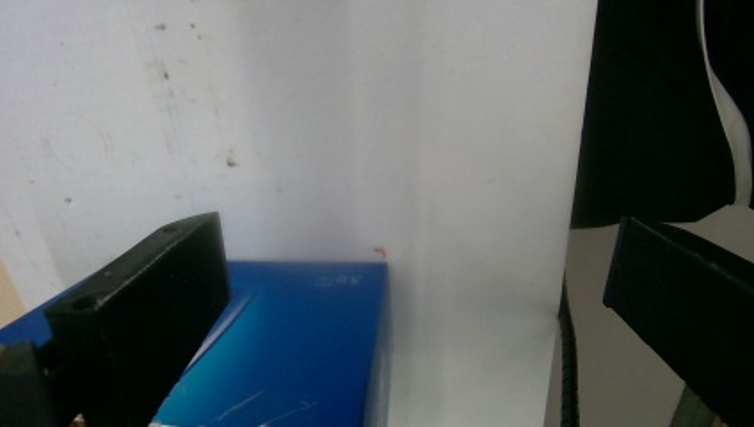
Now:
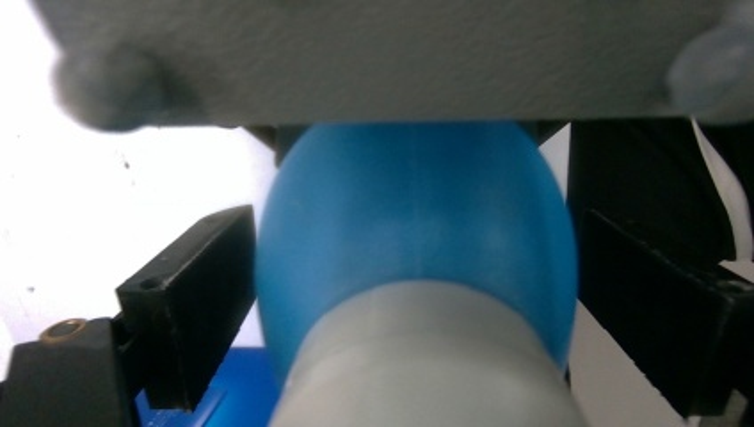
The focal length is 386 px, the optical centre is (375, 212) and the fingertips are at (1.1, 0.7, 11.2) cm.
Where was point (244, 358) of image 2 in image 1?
[269, 274]
